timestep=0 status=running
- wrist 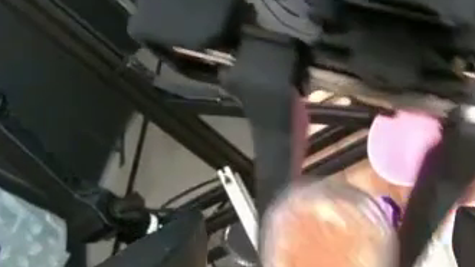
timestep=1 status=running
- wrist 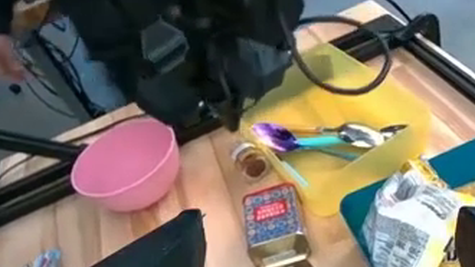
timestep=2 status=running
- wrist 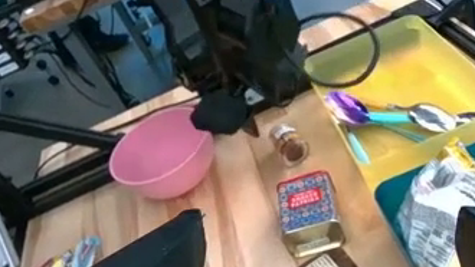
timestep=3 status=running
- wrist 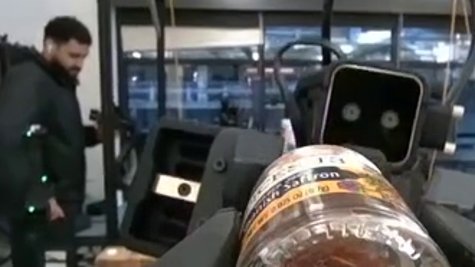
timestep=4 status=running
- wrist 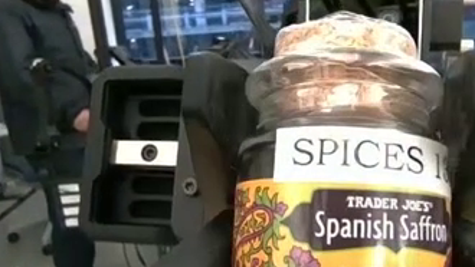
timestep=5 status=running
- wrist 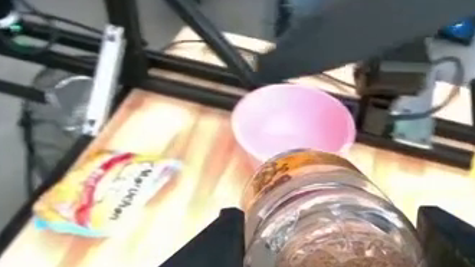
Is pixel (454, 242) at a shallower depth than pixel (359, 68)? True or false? True.
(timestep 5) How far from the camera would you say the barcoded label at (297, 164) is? Roughly 0.4ft.
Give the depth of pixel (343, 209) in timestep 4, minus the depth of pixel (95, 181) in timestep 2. -2.3ft.
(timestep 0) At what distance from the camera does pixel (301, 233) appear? Roughly 0.4ft.
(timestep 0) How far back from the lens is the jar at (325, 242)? Roughly 0.4ft.
